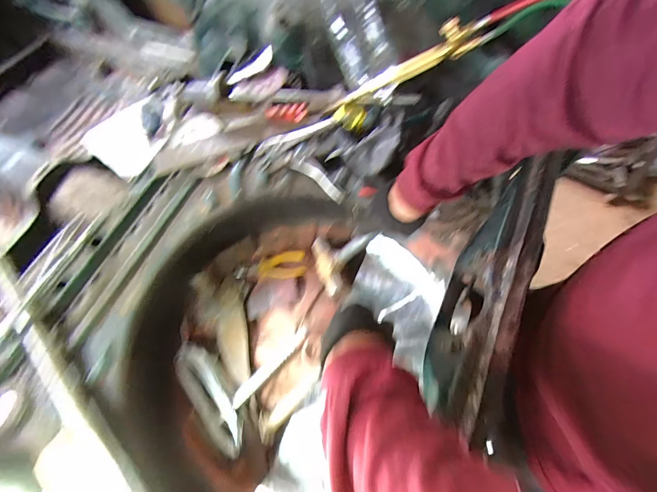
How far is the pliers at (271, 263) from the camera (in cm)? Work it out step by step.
Edges: (234, 271), (307, 267)
Physical size across the line of sight: about 16.6 cm
Size in the image = sqrt((307 - 234)^2 + (271 - 267)^2) = 73 px
Focal length: about 330 px
Distance from the camera = focal length * physical size / size in the image = 330 * 16.6 / 73 = 75.0 cm
